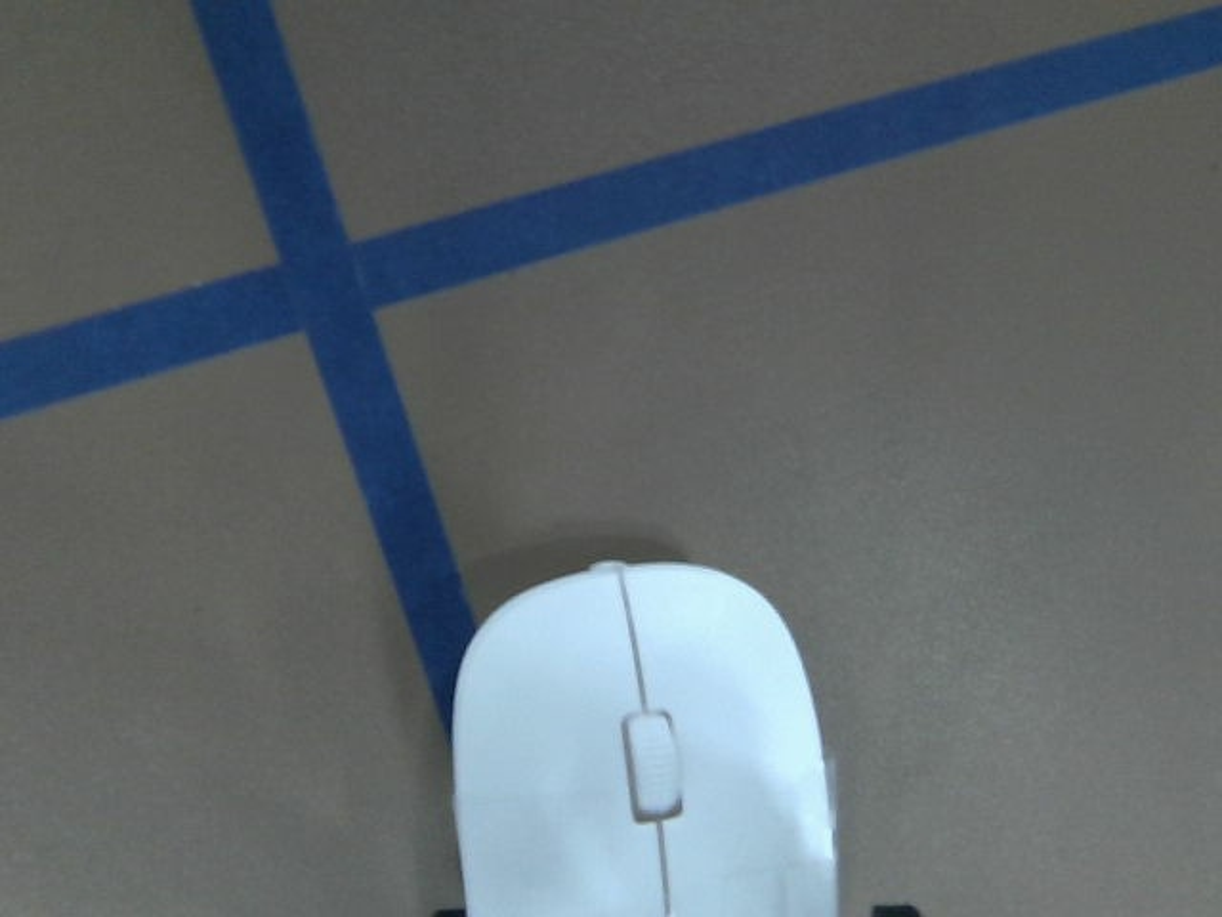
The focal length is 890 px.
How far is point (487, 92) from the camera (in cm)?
14.1
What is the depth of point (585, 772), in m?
0.137
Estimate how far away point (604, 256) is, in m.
0.145
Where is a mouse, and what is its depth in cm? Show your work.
Pixel: (642, 772)
Edge pixels: (453, 739), (820, 739)
Span in the image = 820 - 453 = 367 px
True span ≈ 5.9 cm
Depth = focal length * true span / span in the image = 890 * 5.9 / 367 = 14.3 cm
